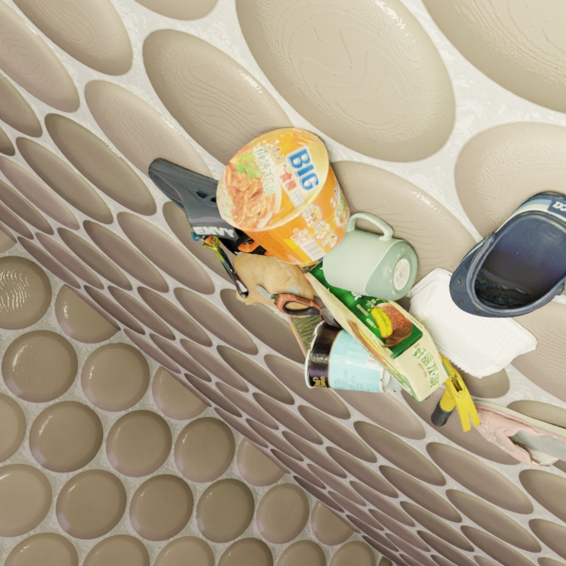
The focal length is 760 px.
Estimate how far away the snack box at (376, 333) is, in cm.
108.8
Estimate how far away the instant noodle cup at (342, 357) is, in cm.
119.5
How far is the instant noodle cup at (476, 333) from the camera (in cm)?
105.5
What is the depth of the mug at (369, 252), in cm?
101.5
